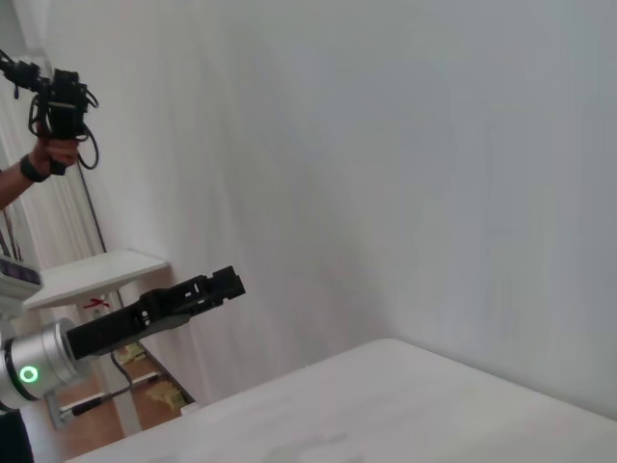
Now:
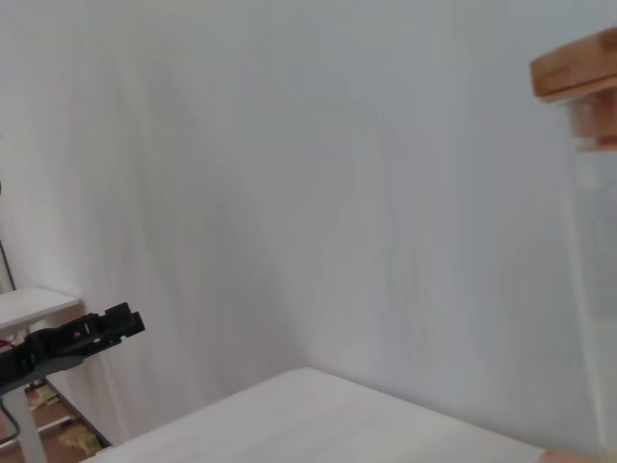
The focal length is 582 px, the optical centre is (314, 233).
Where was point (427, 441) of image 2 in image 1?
[520, 418]
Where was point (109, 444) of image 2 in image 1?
[193, 400]
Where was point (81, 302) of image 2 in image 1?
[168, 265]
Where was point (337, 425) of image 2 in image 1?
[425, 397]
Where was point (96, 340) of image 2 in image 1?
[201, 301]
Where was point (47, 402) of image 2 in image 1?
[135, 358]
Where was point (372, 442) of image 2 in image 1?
[462, 415]
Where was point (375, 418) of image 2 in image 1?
[464, 391]
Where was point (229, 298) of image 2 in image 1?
[313, 266]
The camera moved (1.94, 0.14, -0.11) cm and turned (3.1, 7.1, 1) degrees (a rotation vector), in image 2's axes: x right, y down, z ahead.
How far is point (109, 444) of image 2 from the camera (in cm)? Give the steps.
Match in image 1: (193, 400)
Lens distortion: small
Corrected for the turn = (193, 400) rotated by (-3.1, -7.1, -1) degrees = (116, 444)
Disparity in x = 116 - 109 = 7 px, too small to triangulate
Depth by eye ≈ 204.6 cm
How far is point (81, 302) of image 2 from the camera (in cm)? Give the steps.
Match in image 1: (168, 265)
Lens distortion: small
Corrected for the turn = (168, 265) rotated by (-3.1, -7.1, -1) degrees = (88, 302)
Disparity in x = 88 - 81 = 7 px, too small to triangulate
Depth by eye ≈ 178.7 cm
